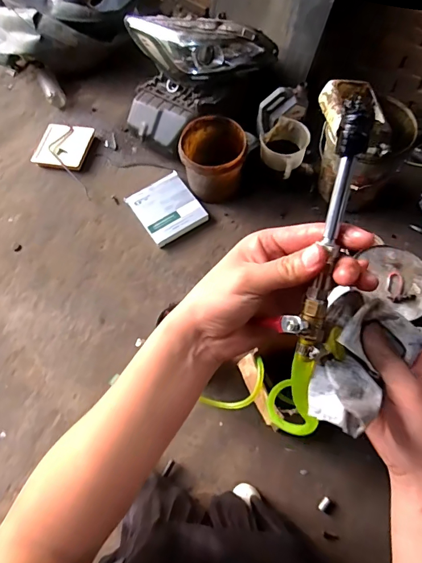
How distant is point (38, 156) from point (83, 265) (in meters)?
0.619

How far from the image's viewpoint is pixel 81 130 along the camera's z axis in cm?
189.2

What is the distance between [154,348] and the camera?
1.004 feet

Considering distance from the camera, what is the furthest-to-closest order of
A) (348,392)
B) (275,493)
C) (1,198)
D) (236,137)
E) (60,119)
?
(60,119), (1,198), (236,137), (275,493), (348,392)

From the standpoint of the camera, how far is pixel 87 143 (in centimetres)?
187.5

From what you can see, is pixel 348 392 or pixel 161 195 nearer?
pixel 348 392

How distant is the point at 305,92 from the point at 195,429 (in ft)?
4.554

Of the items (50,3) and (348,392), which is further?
(50,3)

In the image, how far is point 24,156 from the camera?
1.923 m

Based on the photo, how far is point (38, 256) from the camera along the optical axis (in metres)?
1.690

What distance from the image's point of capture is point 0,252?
5.577 ft

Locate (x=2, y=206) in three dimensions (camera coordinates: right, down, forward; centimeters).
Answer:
(-93.3, -33.7, 179.8)

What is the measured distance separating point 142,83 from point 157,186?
0.482 m

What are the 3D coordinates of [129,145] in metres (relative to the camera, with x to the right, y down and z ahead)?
(-0.385, -0.640, 1.896)

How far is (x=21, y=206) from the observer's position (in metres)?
1.784

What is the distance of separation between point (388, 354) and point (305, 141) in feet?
4.709

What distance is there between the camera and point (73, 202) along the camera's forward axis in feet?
5.841

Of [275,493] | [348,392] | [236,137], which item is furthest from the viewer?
[236,137]

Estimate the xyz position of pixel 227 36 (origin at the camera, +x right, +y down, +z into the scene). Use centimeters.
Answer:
(6.6, -96.6, 158.1)

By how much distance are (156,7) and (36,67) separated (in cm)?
71.5

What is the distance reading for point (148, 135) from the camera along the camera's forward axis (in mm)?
1762

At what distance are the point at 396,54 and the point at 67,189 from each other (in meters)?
1.511

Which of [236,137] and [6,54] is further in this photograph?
[6,54]
